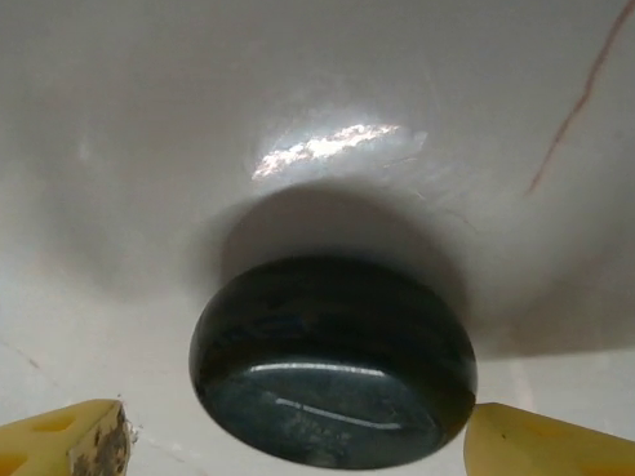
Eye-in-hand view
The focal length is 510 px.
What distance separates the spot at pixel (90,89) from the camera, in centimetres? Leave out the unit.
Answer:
6.8
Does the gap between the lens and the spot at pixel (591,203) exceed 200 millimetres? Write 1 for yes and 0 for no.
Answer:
0
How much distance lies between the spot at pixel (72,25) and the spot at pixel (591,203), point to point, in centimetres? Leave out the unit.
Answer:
7.3
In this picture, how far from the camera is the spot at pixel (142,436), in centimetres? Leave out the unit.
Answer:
15.0
